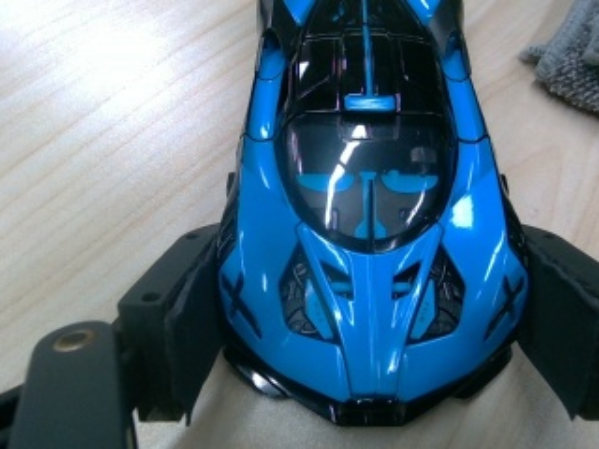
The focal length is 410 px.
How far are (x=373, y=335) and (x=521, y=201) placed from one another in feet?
0.249

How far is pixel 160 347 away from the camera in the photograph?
0.064 meters

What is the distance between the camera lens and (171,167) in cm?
13.1

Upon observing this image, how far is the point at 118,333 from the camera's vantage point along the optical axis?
0.219ft

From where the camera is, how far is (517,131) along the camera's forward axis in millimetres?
132

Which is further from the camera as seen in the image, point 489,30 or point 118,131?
point 489,30

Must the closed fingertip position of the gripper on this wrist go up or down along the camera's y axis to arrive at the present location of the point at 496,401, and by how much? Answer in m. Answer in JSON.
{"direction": "down", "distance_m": 0.034}

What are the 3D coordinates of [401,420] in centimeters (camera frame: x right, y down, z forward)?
(1.8, 3.5, 7.1)

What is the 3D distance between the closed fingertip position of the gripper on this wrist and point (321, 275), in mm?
39

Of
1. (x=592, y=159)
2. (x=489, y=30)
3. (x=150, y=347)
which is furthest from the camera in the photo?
(x=489, y=30)

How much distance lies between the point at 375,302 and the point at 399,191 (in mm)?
23

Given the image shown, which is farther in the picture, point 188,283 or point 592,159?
point 592,159

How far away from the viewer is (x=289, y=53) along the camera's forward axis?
99mm

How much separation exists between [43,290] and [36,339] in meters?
0.013

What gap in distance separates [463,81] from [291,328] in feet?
0.241

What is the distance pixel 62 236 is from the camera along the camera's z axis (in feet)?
0.393

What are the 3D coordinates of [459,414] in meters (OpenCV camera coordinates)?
(0.037, 0.044, 0.091)

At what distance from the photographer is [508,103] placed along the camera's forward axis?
139 millimetres

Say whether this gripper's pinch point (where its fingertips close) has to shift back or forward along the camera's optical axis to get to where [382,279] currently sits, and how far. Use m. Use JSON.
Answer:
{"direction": "back", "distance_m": 0.038}

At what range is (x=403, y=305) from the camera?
0.073 meters

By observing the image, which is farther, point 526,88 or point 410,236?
point 526,88

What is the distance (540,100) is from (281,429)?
0.136m

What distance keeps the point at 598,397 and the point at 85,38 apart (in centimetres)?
19.7

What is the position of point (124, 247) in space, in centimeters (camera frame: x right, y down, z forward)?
(-4.9, 0.7, 11.7)

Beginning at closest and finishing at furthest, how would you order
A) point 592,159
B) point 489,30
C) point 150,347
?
1. point 150,347
2. point 592,159
3. point 489,30

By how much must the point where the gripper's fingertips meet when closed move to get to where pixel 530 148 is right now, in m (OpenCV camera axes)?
(0.059, -0.032, 0.016)

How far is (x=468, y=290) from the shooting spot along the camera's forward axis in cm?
7.4
